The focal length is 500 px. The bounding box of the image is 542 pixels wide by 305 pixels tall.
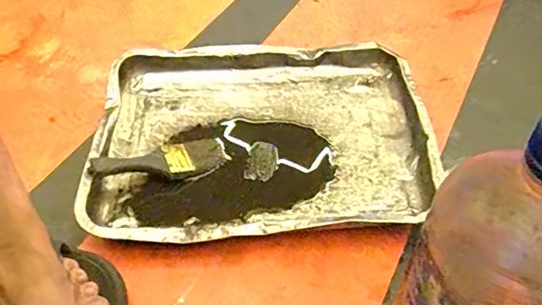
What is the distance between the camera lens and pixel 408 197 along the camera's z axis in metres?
0.543

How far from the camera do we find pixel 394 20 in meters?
0.810

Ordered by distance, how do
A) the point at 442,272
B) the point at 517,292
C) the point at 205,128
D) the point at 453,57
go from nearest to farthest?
the point at 517,292 < the point at 442,272 < the point at 205,128 < the point at 453,57

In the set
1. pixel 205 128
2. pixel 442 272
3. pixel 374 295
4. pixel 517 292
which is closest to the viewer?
pixel 517 292

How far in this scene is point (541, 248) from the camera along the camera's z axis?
0.663 feet

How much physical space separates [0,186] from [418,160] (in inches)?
16.38

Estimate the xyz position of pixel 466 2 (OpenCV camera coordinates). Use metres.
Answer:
(0.323, -0.248, 0.830)

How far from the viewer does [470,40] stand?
30.09 inches

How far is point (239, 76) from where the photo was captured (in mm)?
686

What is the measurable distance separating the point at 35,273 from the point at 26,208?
0.148 feet

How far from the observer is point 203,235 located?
0.499 metres

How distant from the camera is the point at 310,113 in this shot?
2.153 ft

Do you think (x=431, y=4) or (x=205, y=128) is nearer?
(x=205, y=128)

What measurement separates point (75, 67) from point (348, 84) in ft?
1.325

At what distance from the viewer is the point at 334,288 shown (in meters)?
0.491

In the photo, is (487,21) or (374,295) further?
(487,21)

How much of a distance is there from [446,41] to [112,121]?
0.505 m

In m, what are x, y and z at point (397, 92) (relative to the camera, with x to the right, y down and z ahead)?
(0.163, -0.078, 0.647)

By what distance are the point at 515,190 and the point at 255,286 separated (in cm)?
33.2

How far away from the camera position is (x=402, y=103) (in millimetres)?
628

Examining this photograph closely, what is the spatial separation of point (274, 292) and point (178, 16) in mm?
522

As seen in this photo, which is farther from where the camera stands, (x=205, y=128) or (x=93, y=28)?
(x=93, y=28)

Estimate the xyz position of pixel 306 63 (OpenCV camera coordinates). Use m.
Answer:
(0.049, -0.122, 0.680)
